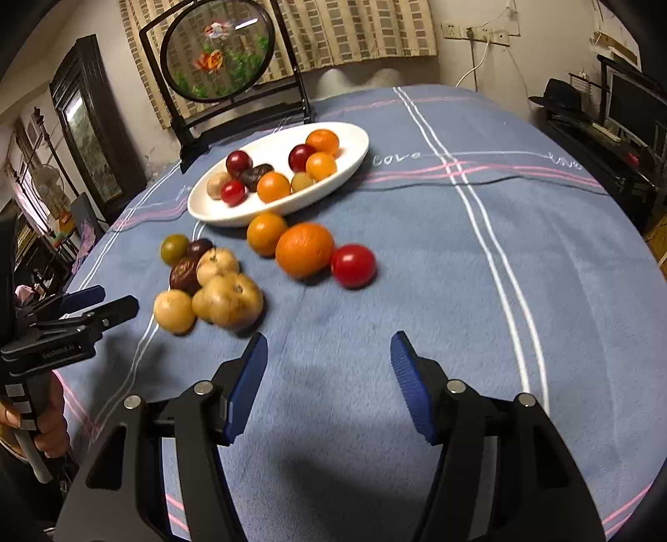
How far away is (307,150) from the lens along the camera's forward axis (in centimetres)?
28.3

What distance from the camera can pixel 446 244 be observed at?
188 millimetres

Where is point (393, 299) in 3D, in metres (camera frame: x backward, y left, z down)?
(-0.169, -0.043, 0.019)

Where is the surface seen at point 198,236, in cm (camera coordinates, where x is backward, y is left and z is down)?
(-28.0, 16.0, -4.3)

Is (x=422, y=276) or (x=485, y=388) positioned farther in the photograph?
(x=422, y=276)

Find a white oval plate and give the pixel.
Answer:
[217, 214]

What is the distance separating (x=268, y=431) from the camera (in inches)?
4.94

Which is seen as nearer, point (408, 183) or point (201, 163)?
point (408, 183)

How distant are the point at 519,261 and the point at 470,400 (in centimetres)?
14.5

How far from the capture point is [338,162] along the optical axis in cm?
31.1

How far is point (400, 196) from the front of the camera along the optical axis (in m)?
0.238

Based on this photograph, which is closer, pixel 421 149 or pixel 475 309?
pixel 475 309

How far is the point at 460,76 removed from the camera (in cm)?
79.8

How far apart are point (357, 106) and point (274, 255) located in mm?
454

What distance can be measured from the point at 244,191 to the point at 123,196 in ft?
5.416

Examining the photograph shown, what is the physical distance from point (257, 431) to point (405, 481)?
8.8 cm

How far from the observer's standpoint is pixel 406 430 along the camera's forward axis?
0.111m

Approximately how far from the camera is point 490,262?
16.5cm
